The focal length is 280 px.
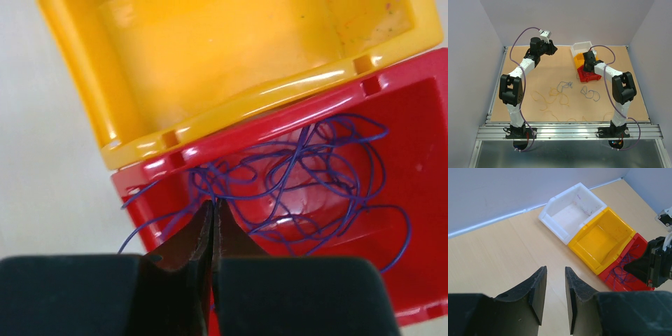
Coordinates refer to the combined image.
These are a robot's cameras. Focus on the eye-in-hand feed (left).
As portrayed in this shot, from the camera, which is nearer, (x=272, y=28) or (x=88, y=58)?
(x=88, y=58)

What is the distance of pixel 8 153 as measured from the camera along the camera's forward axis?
20.6 cm

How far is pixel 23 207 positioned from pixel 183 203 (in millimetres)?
128

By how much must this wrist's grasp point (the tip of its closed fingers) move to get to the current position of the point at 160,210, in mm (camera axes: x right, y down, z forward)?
(-35, 6, 24)

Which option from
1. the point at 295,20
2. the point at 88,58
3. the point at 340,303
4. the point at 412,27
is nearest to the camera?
the point at 340,303

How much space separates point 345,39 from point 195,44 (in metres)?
0.096

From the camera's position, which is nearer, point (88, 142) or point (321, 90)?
point (321, 90)

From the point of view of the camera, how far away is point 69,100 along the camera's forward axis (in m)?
0.198

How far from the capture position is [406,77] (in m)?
0.113

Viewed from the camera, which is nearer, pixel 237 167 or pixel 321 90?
pixel 321 90

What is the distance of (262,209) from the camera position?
200mm

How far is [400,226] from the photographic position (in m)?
0.180

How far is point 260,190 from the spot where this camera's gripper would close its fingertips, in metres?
0.058

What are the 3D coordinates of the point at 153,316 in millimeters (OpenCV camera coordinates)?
(-10, 21, 39)

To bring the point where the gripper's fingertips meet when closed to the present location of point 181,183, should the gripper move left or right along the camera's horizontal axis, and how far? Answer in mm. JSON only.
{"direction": "left", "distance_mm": 26}

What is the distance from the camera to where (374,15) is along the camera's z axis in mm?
132

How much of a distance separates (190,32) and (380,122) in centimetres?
13.4

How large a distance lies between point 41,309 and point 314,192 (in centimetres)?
18.7

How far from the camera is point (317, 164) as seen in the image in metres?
0.194

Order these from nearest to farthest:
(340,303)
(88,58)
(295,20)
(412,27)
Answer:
1. (340,303)
2. (412,27)
3. (88,58)
4. (295,20)

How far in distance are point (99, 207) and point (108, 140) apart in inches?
3.09

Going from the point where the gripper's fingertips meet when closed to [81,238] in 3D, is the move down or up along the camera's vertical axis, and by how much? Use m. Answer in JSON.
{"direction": "down", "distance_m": 0.034}

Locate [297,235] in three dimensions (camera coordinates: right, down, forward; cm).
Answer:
(5.2, 4.8, 20.2)

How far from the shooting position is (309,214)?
20.0 cm

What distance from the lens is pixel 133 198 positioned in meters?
0.160

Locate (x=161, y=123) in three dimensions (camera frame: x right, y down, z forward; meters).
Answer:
(-0.045, -0.032, 0.193)

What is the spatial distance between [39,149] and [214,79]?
140mm
